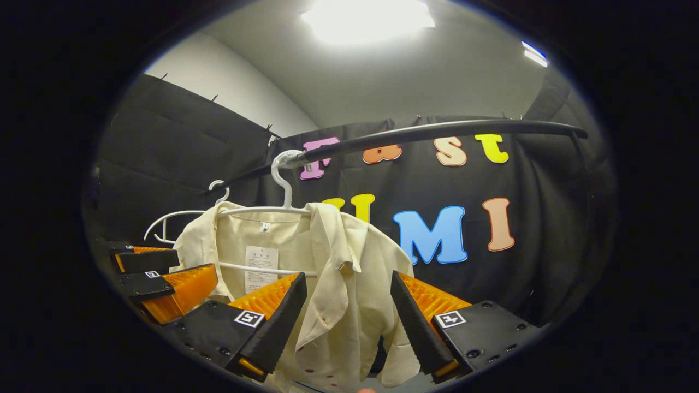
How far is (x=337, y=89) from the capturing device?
90.25 inches

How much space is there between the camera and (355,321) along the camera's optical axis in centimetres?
20.7

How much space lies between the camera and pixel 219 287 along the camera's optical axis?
148 millimetres

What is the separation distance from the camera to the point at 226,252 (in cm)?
21.0

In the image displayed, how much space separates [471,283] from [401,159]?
0.880 meters

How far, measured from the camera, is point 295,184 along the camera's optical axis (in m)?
1.147

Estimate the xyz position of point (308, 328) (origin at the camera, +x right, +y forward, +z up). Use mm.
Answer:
(-54, 161, -185)

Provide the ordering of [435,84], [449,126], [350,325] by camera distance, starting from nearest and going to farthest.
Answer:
1. [449,126]
2. [350,325]
3. [435,84]

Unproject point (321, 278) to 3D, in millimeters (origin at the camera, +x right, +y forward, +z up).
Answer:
(-34, 187, -105)

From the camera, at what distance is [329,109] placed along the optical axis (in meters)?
2.815

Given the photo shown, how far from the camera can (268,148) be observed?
1343mm

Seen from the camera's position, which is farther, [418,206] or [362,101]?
[362,101]

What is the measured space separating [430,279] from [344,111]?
312.8cm

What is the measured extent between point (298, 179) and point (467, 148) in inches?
44.41

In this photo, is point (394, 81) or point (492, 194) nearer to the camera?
point (492, 194)

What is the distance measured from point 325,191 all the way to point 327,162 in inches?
9.20

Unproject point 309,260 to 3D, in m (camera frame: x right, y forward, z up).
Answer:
(-0.063, 0.246, -0.103)

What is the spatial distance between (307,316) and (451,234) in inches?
31.35

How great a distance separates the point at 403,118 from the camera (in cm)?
108.9

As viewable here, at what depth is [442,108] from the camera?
231.3 cm

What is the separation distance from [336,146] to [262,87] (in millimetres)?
2938

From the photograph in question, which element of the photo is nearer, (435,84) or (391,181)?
(391,181)

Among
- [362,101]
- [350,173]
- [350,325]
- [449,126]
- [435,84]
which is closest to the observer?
[449,126]
